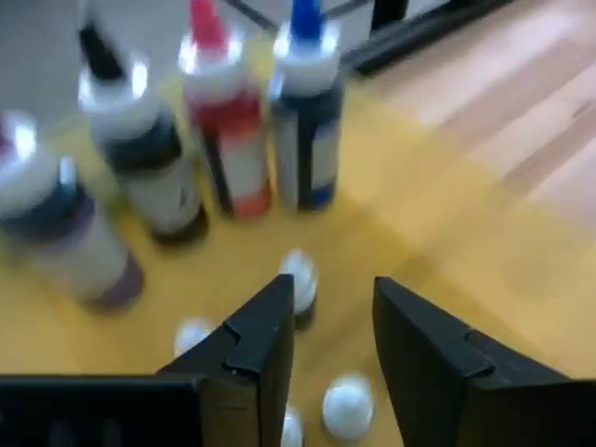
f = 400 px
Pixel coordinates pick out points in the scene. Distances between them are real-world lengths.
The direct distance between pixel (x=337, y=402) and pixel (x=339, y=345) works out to five centimetres.
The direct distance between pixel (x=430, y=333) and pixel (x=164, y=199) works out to fourteen centimetres.
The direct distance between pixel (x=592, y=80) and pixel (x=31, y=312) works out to forty centimetres.
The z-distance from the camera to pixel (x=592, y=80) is thirty centimetres.
